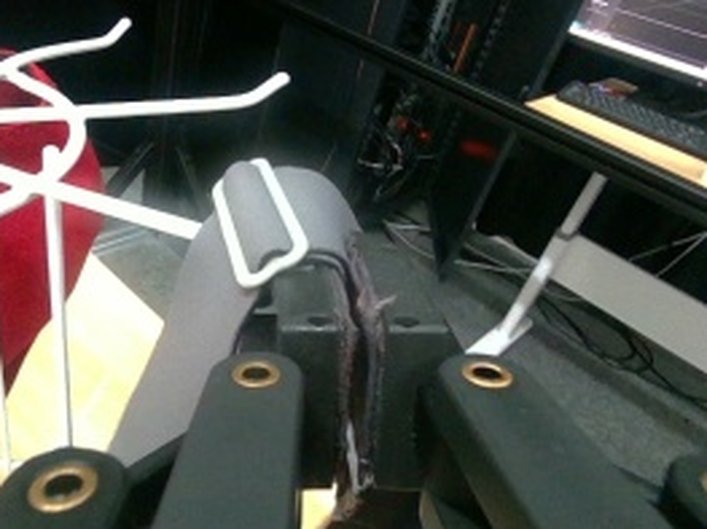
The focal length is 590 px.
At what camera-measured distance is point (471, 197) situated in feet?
5.434

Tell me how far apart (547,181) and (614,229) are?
13.44 inches

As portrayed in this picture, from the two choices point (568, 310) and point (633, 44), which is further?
point (568, 310)

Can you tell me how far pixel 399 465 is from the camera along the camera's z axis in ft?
0.277

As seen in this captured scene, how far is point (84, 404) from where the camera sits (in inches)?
20.55

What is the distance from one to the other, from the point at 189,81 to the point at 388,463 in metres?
1.587

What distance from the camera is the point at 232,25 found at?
5.059 feet

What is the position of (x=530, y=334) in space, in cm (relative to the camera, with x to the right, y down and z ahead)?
(53.3, 21.3, 186.9)

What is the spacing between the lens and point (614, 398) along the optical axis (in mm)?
1739

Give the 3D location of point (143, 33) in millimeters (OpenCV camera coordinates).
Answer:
(-551, -609, 1469)

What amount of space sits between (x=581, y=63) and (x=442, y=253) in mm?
624

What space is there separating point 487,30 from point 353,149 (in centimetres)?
62.3

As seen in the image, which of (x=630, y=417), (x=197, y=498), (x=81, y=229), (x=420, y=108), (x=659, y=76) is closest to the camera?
(x=197, y=498)

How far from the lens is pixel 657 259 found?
1.754 meters

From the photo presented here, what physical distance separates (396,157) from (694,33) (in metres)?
0.898

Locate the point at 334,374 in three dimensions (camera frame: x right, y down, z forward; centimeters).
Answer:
(-0.3, 1.5, 8.1)

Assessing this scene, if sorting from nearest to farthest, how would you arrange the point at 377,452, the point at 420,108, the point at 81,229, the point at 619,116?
1. the point at 377,452
2. the point at 81,229
3. the point at 619,116
4. the point at 420,108

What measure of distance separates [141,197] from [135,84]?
346 mm

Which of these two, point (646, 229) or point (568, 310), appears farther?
point (568, 310)

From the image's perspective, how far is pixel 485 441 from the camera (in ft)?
0.206

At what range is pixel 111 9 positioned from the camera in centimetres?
136.4

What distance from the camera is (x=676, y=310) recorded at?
1.510 m

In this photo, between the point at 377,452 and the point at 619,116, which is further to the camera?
the point at 619,116
